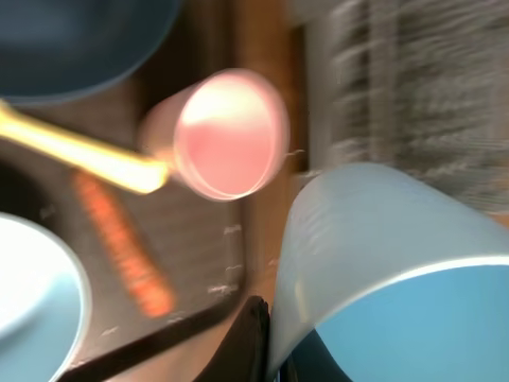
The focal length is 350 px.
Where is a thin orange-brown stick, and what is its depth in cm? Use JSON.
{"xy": [145, 282], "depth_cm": 25.1}
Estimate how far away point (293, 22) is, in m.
0.341
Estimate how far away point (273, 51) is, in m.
0.337
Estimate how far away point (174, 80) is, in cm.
27.0
